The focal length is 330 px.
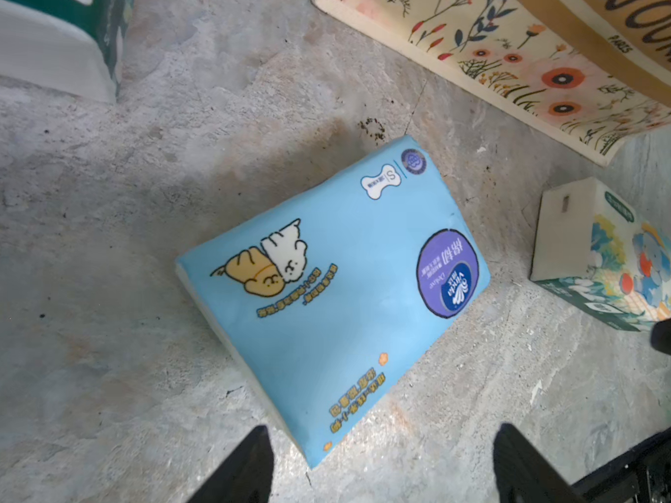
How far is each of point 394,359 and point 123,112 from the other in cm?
18.1

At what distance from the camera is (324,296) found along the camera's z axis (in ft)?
0.503

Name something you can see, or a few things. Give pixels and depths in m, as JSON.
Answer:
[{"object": "elephant pack", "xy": [602, 256], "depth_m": 0.236}]

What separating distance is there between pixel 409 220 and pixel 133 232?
5.50 inches

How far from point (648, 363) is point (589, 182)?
0.831ft

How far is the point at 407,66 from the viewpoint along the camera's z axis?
0.256m

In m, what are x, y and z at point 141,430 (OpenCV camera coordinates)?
(-0.090, 0.080, 0.175)

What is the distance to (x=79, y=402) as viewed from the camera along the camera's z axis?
0.169 metres

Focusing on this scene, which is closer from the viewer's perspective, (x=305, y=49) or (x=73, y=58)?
(x=73, y=58)

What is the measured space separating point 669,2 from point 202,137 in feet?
0.898

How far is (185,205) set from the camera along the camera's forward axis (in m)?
0.192

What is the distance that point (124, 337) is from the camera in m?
0.177

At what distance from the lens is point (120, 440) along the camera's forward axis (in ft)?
0.564

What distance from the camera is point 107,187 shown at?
181 mm

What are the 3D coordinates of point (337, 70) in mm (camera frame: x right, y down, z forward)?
(3, -119, 233)

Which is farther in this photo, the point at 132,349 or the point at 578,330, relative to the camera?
the point at 578,330

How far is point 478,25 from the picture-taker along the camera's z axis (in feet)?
0.705

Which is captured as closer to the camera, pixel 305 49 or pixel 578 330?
pixel 305 49
